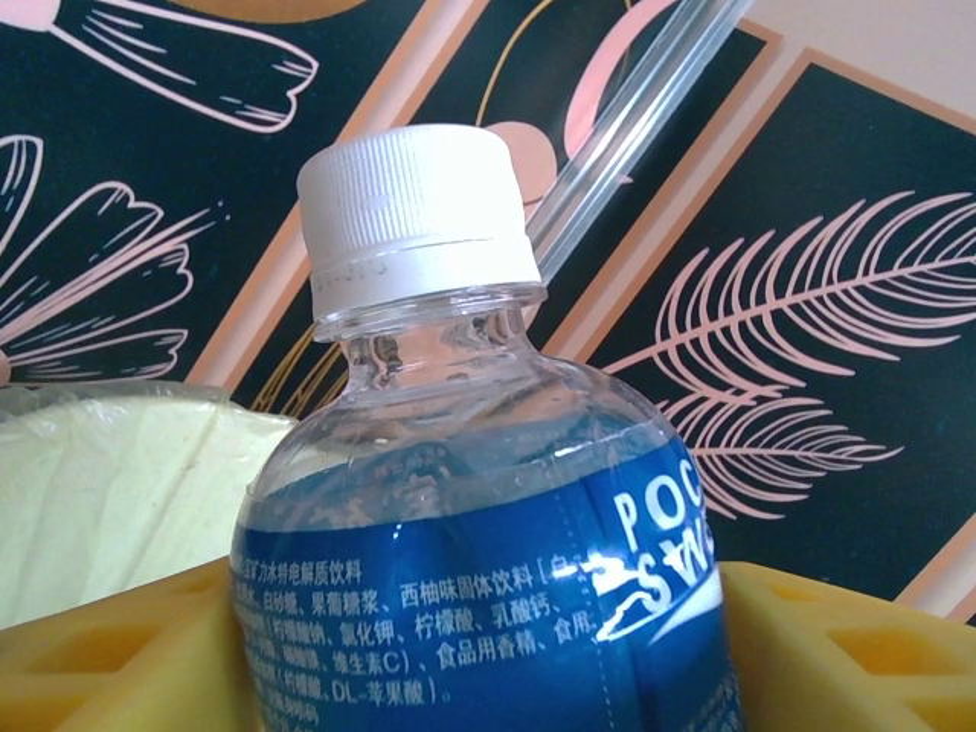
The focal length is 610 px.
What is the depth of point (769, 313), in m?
0.514
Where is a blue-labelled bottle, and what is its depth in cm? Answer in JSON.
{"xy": [476, 548], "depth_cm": 5.7}
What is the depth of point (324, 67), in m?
0.309
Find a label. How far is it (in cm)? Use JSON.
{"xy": [560, 609], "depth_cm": 5.5}
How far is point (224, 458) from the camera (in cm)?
27.3
